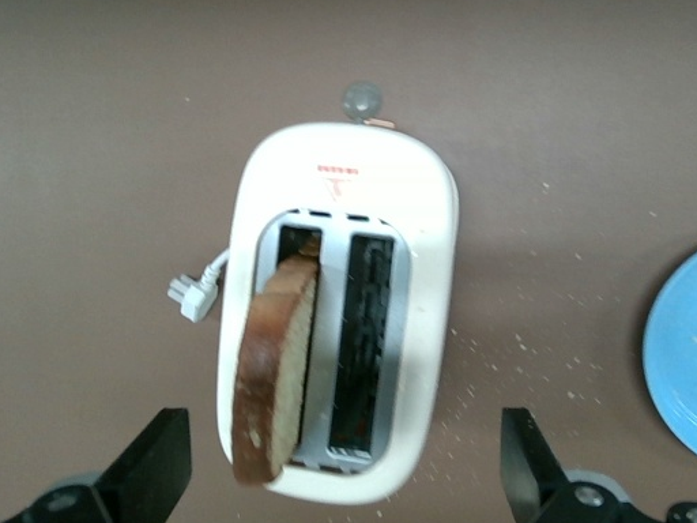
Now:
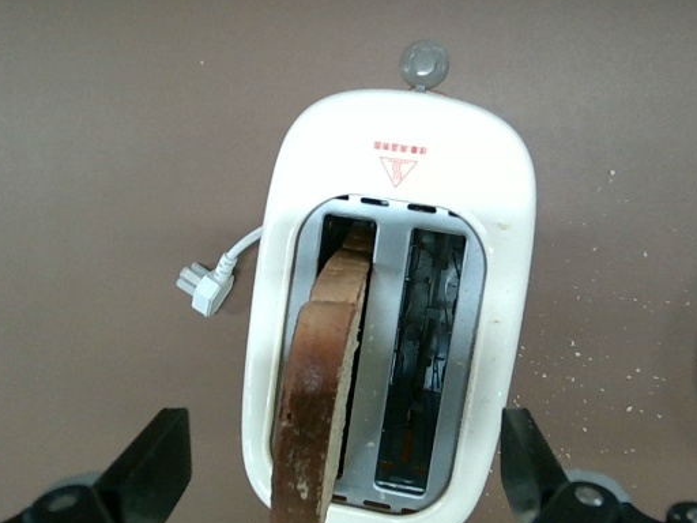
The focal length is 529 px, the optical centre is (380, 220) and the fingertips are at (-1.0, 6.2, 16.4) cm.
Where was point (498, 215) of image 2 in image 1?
[420, 223]
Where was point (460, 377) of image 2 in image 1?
[394, 357]
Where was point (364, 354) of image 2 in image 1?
[315, 341]
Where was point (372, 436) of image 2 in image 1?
[324, 410]
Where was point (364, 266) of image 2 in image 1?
[310, 266]
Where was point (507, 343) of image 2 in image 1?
[432, 328]
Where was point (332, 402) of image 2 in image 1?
[277, 368]
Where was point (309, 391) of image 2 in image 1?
[258, 360]
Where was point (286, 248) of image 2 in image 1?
[249, 254]
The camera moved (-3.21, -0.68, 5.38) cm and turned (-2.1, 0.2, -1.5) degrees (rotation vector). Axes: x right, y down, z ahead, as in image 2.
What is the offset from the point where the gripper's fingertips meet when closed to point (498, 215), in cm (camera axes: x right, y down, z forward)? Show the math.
Same point in image 1: (420, 223)
Lens distortion: small
With the camera's turn undone = (420, 223) rotated by (2.1, -0.2, 1.5) degrees = (418, 205)
Disparity in x = 418 - 498 = -80 px
Pixels from centre = 418 - 380 = 38 px
Depth = (focal length * move right - pixels from centre * move ahead) / disparity = (529 * (-3.21) - 38 * 5.38) / (-80) = (-1698.09 - 204.44) / (-80) = -1902.53 / (-80) = 23.8 cm
Right of the camera = (x - centre x) * depth / focal length = (498 - 380) * 23.8 / 529 = 5.3 cm
Down from the camera = (y - centre y) * depth / focal length = (215 - 220) * 23.8 / 529 = -0.2 cm
From the fingertips = (right, down, depth) - fingertips = (5.3, -0.2, 23.8) - (-1.0, 6.2, 16.4) = (6.3, -6.4, 7.4) cm
Would closing now pinch that exact spot? no
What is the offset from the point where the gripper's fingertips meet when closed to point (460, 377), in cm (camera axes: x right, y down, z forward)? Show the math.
Same point in image 1: (394, 357)
Lens distortion: small
With the camera's turn undone = (394, 357) rotated by (2.1, -0.2, 1.5) degrees = (389, 337)
Disparity in x = 389 - 460 = -71 px
Pixels from centre = 389 - 380 = 9 px
Depth = (focal length * move right - pixels from centre * move ahead) / disparity = (529 * (-3.21) - 9 * 5.38) / (-71) = (-1698.09 - 48.42) / (-71) = -1746.51 / (-71) = 24.6 cm
Right of the camera = (x - centre x) * depth / focal length = (460 - 380) * 24.6 / 529 = 3.7 cm
Down from the camera = (y - centre y) * depth / focal length = (377 - 220) * 24.6 / 529 = 7.3 cm
From the fingertips = (right, down, depth) - fingertips = (3.7, 7.3, 24.6) - (-1.0, 6.2, 16.4) = (4.7, 1.1, 8.2) cm
Would closing now pinch that exact spot? no
